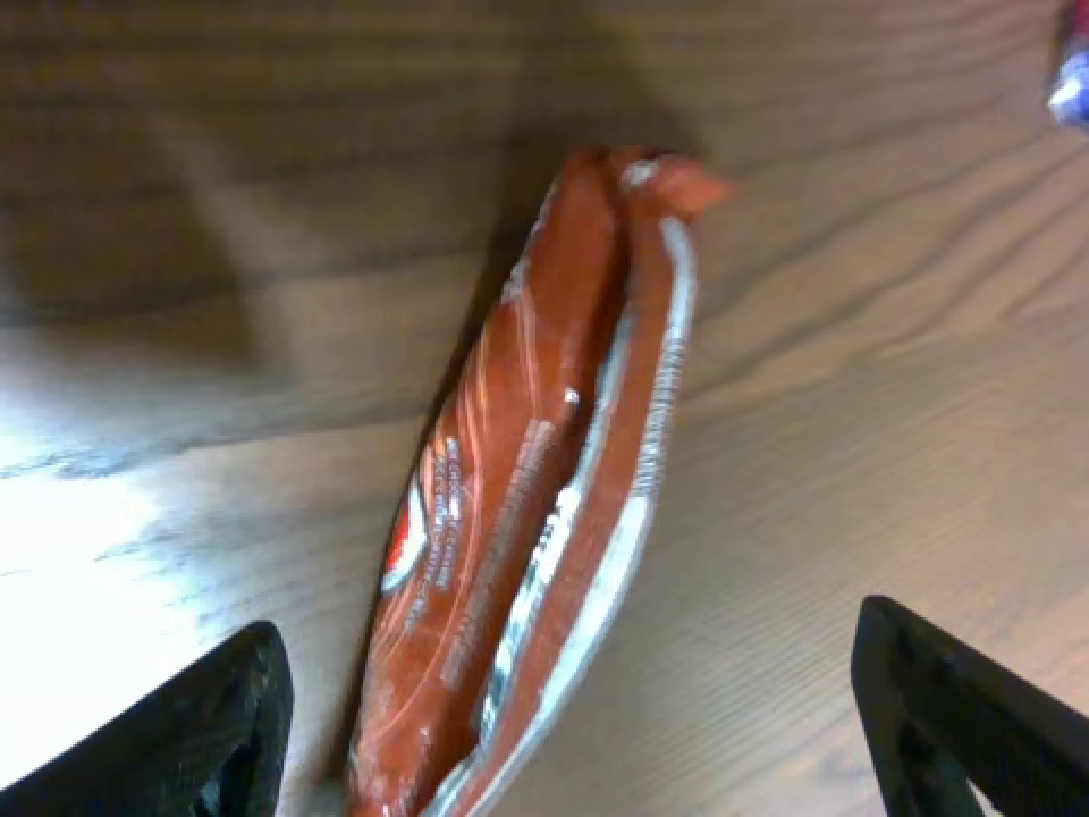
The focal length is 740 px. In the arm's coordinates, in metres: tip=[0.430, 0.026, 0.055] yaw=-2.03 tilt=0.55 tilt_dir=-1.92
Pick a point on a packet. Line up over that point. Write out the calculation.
Packet: at (525, 514)
Going straight down, the gripper lands at: (382, 479)
Error right in the picture ≈ 0.017 m
Error up in the picture ≈ 0.002 m
Picture right, in the arm's axes = (cos(yaw), sin(yaw)) = (cos(-2.03), sin(-2.03)) = (-0.443, -0.896)
Picture up, in the arm's axes = (-sin(yaw), cos(yaw)) = (0.896, -0.443)
Move = error right × picture right + error up × picture up = 0.017 × (-0.443, -0.896) + 0.002 × (0.896, -0.443) = (-0.006, -0.016) m
Goal = tip + move = (0.430, 0.026) + (-0.006, -0.016) = (0.424, 0.010) m
Length of the move = √((-0.006)² + (-0.016)²) = 0.017 m
Lined up to begin with (within 0.02 m)? 0.017 < 0.02, so yes
